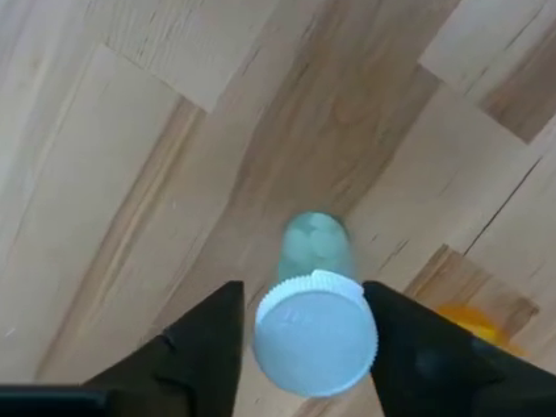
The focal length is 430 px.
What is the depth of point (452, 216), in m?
0.14
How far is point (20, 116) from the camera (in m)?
0.14
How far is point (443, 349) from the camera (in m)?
0.07
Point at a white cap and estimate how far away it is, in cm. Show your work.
Pixel: (316, 325)
Opposite edges: (294, 277), (333, 394)
Span in the image = √((333 - 294)² + (394 - 277)²) = 123 px
Actual span ≈ 2.5 cm
Distance from the camera = focal length × actual span / span in the image = 430 × 2.5 / 123 = 8.7 cm
